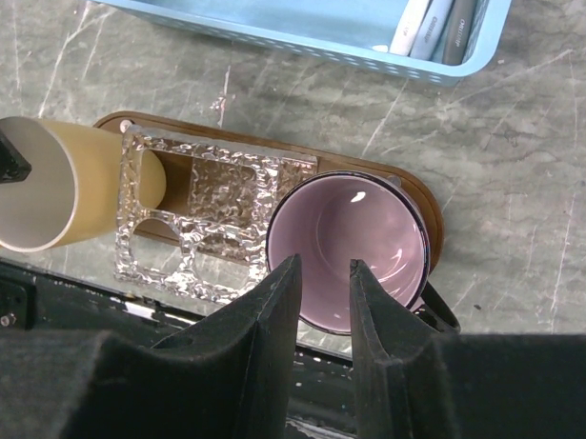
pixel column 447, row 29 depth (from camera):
28 cm
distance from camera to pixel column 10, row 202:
29 cm
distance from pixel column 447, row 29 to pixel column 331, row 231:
17 cm
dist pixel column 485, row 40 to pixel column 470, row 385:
23 cm
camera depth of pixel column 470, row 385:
3 cm
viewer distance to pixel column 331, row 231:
30 cm
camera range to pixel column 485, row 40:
21 cm
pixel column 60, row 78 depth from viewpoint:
40 cm
